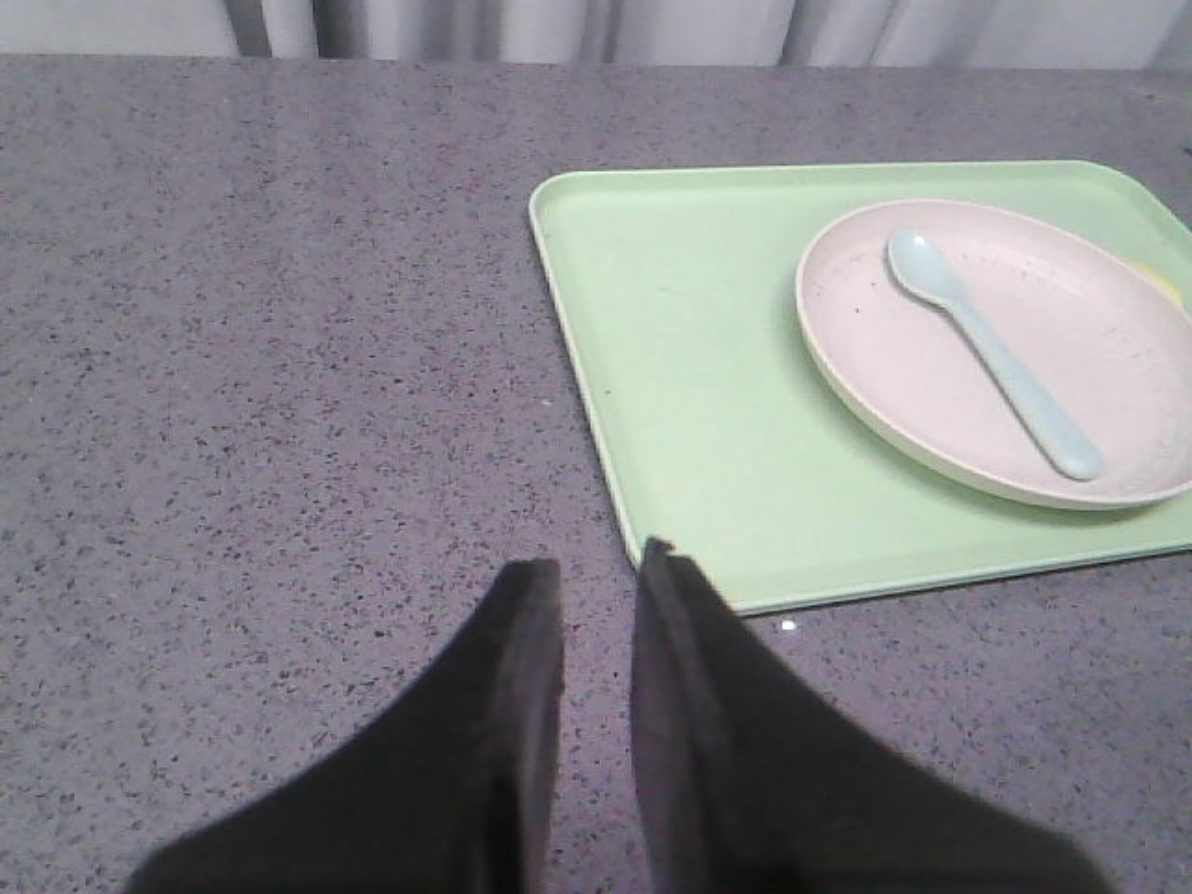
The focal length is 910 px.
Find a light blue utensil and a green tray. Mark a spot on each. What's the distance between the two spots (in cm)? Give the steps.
Light blue utensil: at (921, 269), depth ≈ 46.5 cm
Green tray: at (734, 460), depth ≈ 38.1 cm
Offset across the image ≈ 14.1 cm
Depth offset = 46.5 - 38.1 = 8.4 cm
Straight-line distance = √(offset across the image² + depth offset²) = √(14.1² + 8.4²) = 16.4 cm
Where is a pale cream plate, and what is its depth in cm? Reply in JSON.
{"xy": [1099, 334], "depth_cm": 46.0}
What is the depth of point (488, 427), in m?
0.38
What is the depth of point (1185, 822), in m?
0.30
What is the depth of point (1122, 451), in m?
0.41
